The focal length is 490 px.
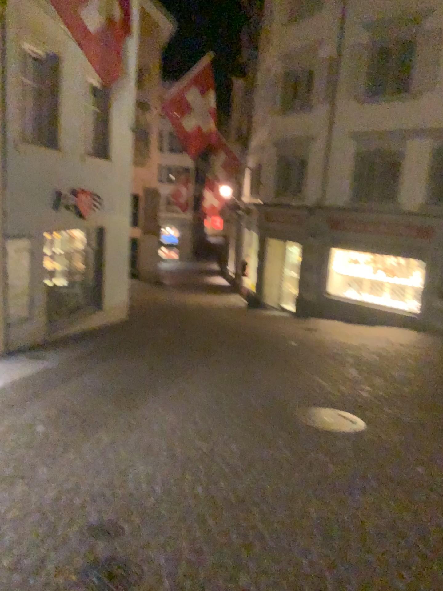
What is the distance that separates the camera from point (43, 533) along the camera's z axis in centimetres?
278

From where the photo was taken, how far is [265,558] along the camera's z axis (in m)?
2.66

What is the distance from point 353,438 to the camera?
4621 millimetres

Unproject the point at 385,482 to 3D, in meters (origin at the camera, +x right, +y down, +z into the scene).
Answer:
(1.25, 1.47, 3.77)

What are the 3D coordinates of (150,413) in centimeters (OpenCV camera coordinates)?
(-71, 124, 494)

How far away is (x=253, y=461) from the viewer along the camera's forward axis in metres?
3.99

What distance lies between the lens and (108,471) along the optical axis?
3664 mm

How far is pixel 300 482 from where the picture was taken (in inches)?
144

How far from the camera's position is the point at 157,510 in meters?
3.12

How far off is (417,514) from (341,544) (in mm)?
751

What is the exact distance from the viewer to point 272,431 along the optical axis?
4656 millimetres

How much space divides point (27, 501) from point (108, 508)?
516mm

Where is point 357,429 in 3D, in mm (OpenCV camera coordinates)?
(1345, 1378, 4855)

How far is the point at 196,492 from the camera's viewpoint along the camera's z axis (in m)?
3.41
